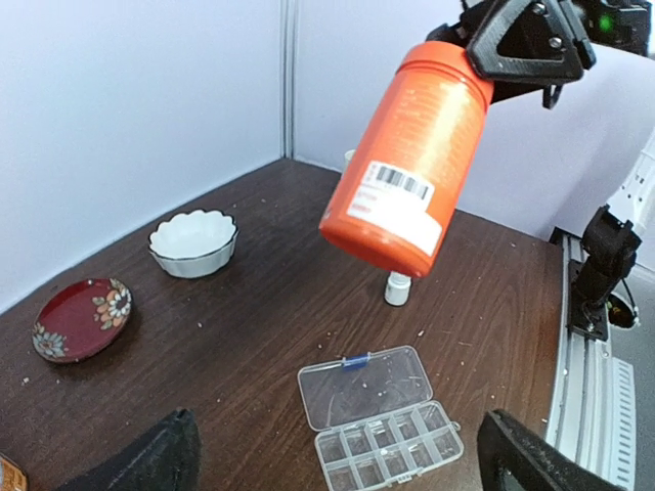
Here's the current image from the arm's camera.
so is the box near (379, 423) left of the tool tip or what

no

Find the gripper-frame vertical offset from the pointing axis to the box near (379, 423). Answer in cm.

down: 18.7

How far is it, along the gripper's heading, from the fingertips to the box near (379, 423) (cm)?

14.8

